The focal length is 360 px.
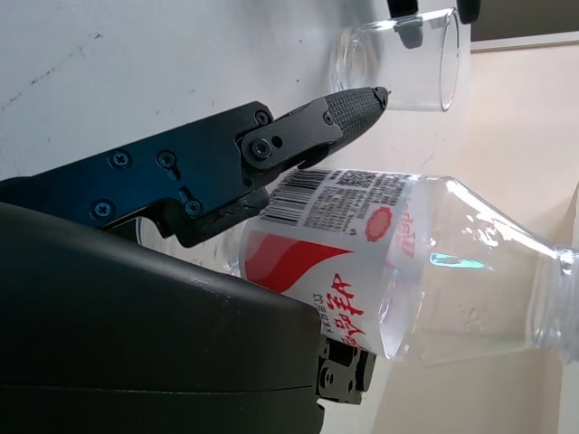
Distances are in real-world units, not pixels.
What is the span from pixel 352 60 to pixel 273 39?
0.273ft

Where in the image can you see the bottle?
(397, 262)

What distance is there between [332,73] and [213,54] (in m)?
0.13

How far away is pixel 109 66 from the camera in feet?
0.45

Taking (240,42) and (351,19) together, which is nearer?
(240,42)

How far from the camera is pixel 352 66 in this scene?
276mm

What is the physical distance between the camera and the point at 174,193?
75mm

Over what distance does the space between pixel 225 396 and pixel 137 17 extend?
0.481ft

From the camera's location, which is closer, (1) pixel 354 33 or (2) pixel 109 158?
(2) pixel 109 158

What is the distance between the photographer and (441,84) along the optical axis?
0.864ft

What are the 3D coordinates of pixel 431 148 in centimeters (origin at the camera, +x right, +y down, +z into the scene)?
(22.5, -11.6, 59.3)

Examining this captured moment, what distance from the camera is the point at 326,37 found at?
26.4cm

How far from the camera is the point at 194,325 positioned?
0.202 feet

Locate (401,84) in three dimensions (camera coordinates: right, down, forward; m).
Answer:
(0.079, -0.101, 0.269)

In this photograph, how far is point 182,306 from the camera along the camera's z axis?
60 millimetres

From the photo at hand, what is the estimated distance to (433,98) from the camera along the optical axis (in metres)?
0.27

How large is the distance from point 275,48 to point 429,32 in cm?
11.5

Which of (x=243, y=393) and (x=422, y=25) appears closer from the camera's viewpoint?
(x=243, y=393)
